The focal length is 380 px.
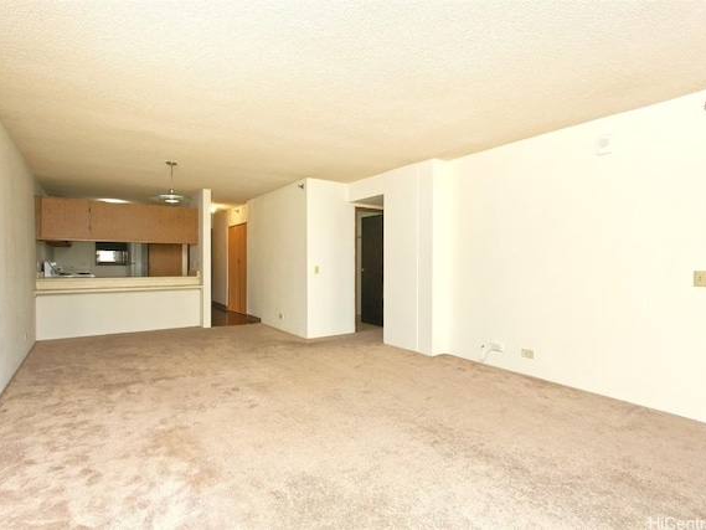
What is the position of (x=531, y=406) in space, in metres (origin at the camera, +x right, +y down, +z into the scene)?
(1.43, 1.14, 3.03)

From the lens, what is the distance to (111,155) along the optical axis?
442 centimetres

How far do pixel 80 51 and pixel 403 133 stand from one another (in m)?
2.52

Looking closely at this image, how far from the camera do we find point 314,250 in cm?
580

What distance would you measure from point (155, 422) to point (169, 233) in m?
4.85

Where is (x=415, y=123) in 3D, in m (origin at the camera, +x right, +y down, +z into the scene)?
(0.55, -1.26, 3.37)

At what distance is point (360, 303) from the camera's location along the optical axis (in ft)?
24.7

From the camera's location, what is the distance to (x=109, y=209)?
6366 mm

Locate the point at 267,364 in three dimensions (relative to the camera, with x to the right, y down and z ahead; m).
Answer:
(-0.97, 1.13, 4.29)

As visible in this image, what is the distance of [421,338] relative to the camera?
4.76 meters

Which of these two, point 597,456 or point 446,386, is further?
point 446,386

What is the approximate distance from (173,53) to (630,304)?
3801 mm

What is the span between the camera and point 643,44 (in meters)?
2.14

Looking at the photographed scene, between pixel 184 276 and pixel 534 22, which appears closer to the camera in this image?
pixel 534 22

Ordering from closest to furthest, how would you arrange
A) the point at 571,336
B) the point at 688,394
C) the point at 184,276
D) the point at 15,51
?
the point at 15,51, the point at 688,394, the point at 571,336, the point at 184,276

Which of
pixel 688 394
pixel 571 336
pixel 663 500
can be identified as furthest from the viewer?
pixel 571 336

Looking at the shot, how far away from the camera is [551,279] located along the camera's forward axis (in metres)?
3.66

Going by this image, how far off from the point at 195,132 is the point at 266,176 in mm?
2002

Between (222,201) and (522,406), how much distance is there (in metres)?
6.70

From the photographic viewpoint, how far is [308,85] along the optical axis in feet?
8.63

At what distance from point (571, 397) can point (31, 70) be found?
15.3 feet

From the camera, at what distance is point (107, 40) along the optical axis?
2096mm

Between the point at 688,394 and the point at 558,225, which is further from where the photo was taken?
the point at 558,225
